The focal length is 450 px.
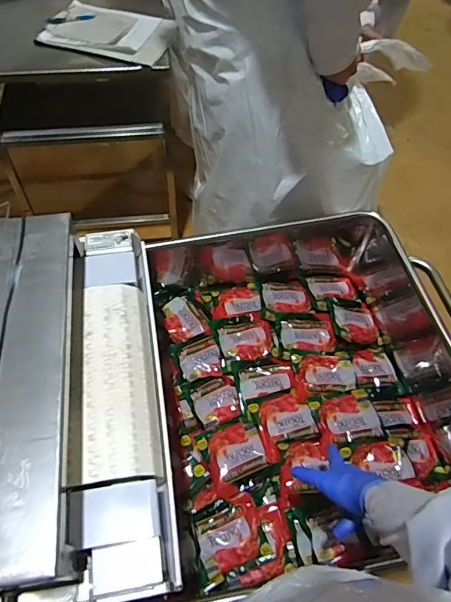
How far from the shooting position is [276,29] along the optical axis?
74.8 centimetres

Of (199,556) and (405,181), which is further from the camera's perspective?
(405,181)

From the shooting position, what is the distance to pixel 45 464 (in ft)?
1.638

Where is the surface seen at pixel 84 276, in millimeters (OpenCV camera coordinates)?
(-234, -41, 742)

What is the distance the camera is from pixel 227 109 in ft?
2.915

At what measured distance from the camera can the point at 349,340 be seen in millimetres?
1069

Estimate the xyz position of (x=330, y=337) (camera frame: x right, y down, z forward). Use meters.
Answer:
(0.245, 0.084, 1.067)

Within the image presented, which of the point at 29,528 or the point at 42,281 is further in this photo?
the point at 42,281

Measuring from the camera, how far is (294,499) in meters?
0.896

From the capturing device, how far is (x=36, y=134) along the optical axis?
1.307 m

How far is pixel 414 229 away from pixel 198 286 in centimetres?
118.6

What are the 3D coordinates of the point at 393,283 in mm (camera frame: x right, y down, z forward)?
(436, -45, 1185)

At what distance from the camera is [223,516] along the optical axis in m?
0.883

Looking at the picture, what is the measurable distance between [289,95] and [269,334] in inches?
20.59

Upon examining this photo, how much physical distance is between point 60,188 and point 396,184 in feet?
4.754

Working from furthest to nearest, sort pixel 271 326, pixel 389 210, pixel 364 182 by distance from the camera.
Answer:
pixel 389 210 → pixel 271 326 → pixel 364 182

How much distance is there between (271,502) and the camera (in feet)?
3.004

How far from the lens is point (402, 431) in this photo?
3.171ft

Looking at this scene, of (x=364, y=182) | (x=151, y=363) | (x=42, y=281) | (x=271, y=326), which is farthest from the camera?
(x=271, y=326)

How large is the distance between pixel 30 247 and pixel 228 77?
49.0 centimetres

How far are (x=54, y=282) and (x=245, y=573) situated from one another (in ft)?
2.081

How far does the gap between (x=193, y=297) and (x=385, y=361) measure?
48.5 cm

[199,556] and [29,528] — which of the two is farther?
[199,556]
